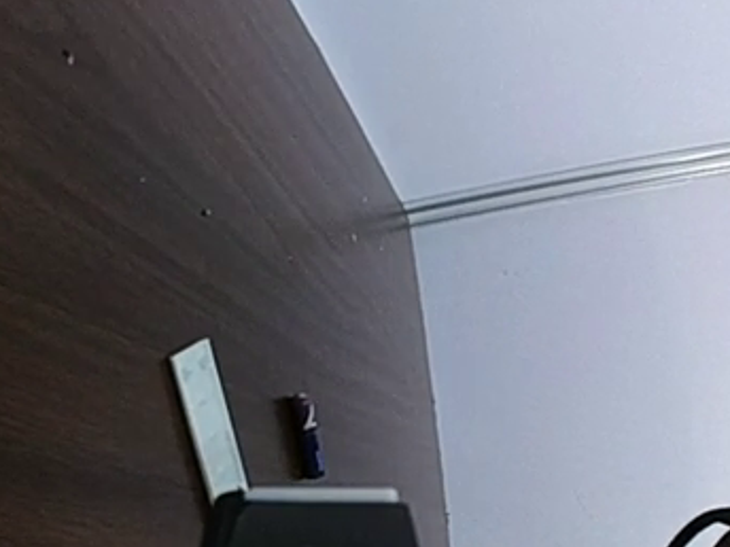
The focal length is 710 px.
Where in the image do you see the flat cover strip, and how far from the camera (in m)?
(209, 420), 0.251 m

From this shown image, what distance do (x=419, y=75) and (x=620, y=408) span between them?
0.473 meters

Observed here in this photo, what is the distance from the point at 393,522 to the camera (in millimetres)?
72

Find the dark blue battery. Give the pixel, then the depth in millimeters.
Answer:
(304,433), 342 millimeters

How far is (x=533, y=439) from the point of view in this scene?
855 millimetres

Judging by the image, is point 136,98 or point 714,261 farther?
point 714,261

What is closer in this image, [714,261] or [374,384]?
[374,384]

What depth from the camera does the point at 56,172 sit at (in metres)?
0.191

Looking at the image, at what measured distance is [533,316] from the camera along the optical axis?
2.974ft

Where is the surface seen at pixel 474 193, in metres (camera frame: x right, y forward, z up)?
(0.147, 0.953, 0.108)

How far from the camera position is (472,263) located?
3.115 ft

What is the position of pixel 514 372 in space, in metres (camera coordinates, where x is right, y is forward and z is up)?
(0.191, 0.887, -0.123)

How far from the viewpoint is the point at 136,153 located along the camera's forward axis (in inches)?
9.49

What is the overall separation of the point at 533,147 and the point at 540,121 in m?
0.056

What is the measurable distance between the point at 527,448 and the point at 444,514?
149 mm

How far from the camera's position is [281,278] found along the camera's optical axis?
37.2 cm

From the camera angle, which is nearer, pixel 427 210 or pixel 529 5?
pixel 529 5

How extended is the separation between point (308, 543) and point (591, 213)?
93.2cm

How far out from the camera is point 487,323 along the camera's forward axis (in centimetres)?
91.7
